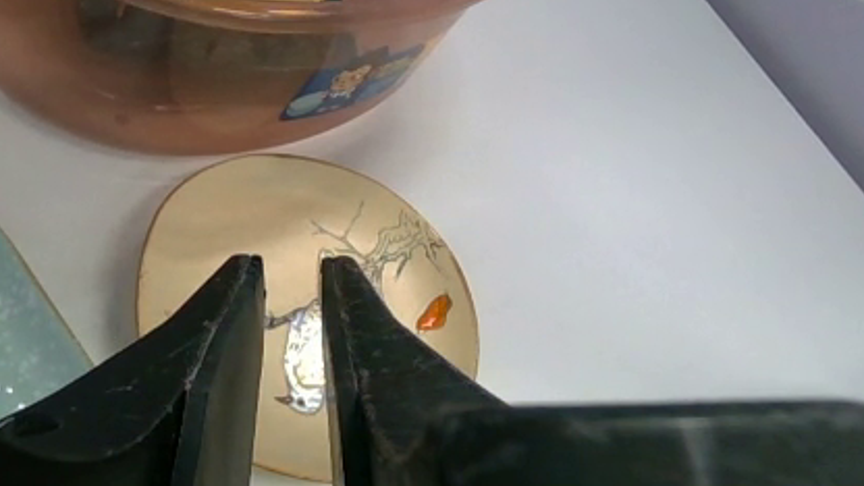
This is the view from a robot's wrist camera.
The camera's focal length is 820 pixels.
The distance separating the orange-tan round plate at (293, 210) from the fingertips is 34.6 centimeters.
